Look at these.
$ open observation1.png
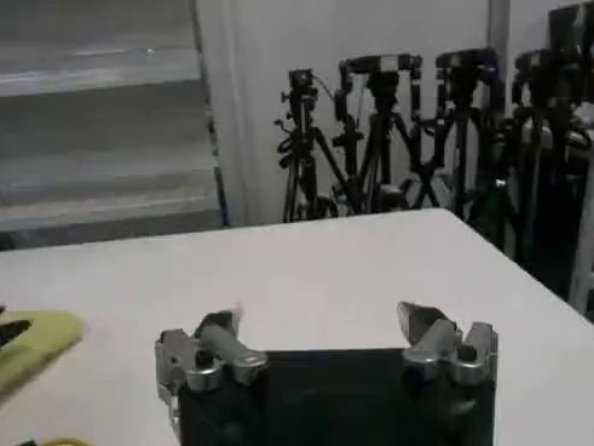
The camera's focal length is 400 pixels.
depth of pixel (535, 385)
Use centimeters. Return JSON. {"estimate_cm": 31.7}
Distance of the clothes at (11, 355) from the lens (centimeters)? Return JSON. {"estimate_cm": 42.4}
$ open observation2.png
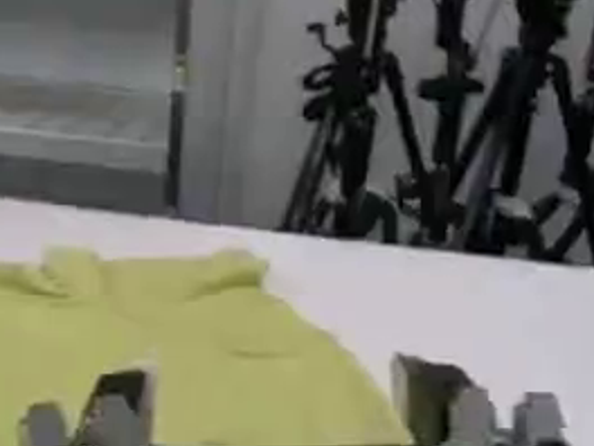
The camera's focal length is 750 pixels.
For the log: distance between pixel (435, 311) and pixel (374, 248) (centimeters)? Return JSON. {"estimate_cm": 11.2}
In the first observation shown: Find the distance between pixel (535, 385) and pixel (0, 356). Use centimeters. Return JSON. {"estimate_cm": 51.7}
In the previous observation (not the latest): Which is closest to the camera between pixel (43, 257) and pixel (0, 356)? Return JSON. {"estimate": "pixel (0, 356)"}
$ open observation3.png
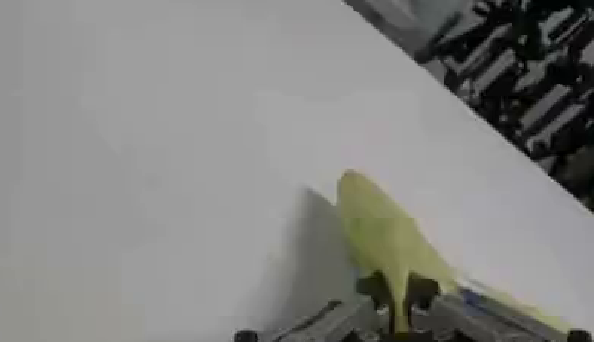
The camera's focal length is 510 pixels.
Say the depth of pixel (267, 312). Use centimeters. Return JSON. {"estimate_cm": 20.7}
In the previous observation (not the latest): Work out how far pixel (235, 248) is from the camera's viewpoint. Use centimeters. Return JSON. {"estimate_cm": 56.3}
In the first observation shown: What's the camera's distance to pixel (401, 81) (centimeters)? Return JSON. {"estimate_cm": 161.3}
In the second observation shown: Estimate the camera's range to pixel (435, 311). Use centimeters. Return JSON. {"estimate_cm": 51.1}
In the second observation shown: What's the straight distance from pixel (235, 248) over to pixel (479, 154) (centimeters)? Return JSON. {"estimate_cm": 80.1}
